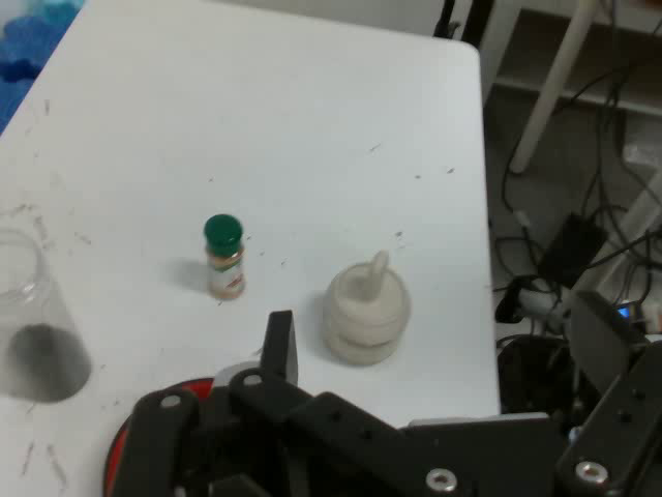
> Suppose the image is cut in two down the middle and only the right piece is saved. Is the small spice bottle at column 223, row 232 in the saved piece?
no
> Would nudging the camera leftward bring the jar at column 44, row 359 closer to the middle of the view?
yes
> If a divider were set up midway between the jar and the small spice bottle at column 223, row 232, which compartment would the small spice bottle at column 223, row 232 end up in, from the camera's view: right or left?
right
